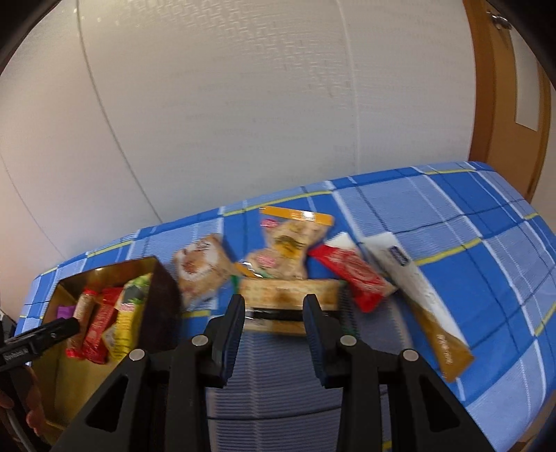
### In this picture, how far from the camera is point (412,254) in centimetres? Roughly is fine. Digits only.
20

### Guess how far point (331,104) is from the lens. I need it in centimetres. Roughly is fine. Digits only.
28

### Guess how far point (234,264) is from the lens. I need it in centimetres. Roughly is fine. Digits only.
23

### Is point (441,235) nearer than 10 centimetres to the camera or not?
no

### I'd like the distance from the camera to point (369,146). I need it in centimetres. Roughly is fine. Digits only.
33

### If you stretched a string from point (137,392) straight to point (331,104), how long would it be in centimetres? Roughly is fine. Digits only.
37

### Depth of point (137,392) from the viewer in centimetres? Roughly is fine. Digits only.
4

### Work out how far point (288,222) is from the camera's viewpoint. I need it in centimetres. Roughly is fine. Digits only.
24

